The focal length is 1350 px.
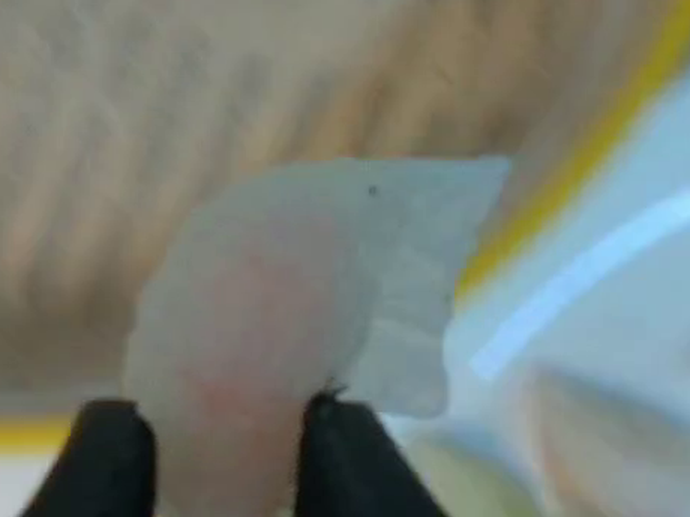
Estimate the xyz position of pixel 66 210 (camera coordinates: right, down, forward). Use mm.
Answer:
(-56, -9, 268)

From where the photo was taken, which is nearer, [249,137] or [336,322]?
[336,322]

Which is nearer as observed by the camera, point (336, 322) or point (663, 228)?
point (336, 322)

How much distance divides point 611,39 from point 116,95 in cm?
10.0

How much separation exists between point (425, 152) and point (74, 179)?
2.85 inches

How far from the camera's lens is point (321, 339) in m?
0.127

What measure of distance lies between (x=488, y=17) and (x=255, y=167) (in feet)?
0.184

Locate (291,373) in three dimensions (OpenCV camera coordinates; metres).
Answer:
(-0.005, 0.011, 0.127)

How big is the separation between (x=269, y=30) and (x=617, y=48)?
6.9cm

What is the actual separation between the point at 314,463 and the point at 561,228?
0.207m

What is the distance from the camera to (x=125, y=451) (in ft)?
0.339

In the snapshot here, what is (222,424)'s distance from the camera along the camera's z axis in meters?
0.127

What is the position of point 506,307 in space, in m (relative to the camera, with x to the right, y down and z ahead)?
(0.035, 0.011, 0.303)

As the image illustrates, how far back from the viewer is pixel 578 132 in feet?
0.891

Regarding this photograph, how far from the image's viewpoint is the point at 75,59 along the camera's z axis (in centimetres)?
26.8

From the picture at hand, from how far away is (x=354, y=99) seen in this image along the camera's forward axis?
27.6 cm

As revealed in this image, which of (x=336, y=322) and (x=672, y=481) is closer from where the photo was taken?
(x=336, y=322)

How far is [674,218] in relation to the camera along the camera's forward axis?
30.6 cm

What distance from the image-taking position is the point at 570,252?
0.305 meters

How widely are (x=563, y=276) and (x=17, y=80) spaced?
0.126m

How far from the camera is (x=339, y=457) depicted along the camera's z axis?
10.3 cm
